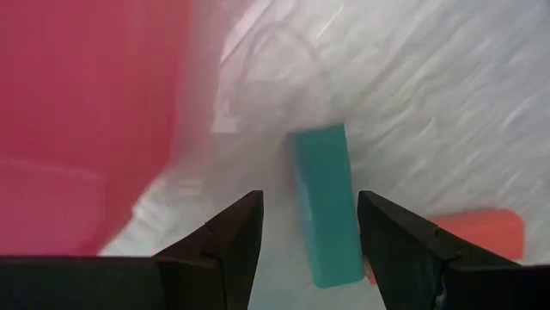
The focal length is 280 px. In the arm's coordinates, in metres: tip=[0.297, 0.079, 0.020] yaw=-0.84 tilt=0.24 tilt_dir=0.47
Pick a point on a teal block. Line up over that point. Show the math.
Teal block: at (326, 202)
Spot straight below the gripper: (296, 193)
Error right in the picture ≈ 0.013 m
Error up in the picture ≈ -0.004 m
Picture right, in the arm's axes = (cos(yaw), sin(yaw)) = (cos(-0.84), sin(-0.84)) = (0.667, -0.745)
Picture up, in the arm's axes = (-sin(yaw), cos(yaw)) = (0.745, 0.667)
Move = error right × picture right + error up × picture up = 0.013 × (0.667, -0.745) + (-0.004) × (0.745, 0.667) = (0.006, -0.012) m
Goal = tip + move = (0.297, 0.079) + (0.006, -0.012) = (0.303, 0.067) m
Length of the move = √(0.006² + (-0.012)²) = 0.013 m
Already lined up (within 0.02 m)? 0.013 < 0.02, so yes
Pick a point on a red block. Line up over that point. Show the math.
Red block: at (481, 232)
Spot straight below the gripper: (296, 193)
Error right in the picture ≈ 0.089 m
Error up in the picture ≈ -0.019 m
Picture right, in the arm's axes = (cos(yaw), sin(yaw)) = (cos(-0.84), sin(-0.84)) = (0.667, -0.745)
Picture up, in the arm's axes = (-sin(yaw), cos(yaw)) = (0.745, 0.667)
Move = error right × picture right + error up × picture up = 0.089 × (0.667, -0.745) + (-0.019) × (0.745, 0.667) = (0.045, -0.079) m
Goal = tip + move = (0.297, 0.079) + (0.045, -0.079) = (0.342, 0.000) m
Length of the move = √(0.045² + (-0.079)²) = 0.091 m
Already lined up (within 0.02 m)? 0.091 ≥ 0.02, so no
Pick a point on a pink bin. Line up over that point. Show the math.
Pink bin: at (86, 112)
Spot straight below the gripper: (296, 193)
Error right in the picture ≈ -0.094 m
Error up in the picture ≈ 0.037 m
Picture right, in the arm's axes = (cos(yaw), sin(yaw)) = (cos(-0.84), sin(-0.84)) = (0.667, -0.745)
Picture up, in the arm's axes = (-sin(yaw), cos(yaw)) = (0.745, 0.667)
Move = error right × picture right + error up × picture up = -0.094 × (0.667, -0.745) + 0.037 × (0.745, 0.667) = (-0.035, 0.095) m
Goal = tip + move = (0.297, 0.079) + (-0.035, 0.095) = (0.262, 0.174) m
Length of the move = √((-0.035)² + 0.095²) = 0.101 m
Already lined up (within 0.02 m)? 0.101 ≥ 0.02, so no
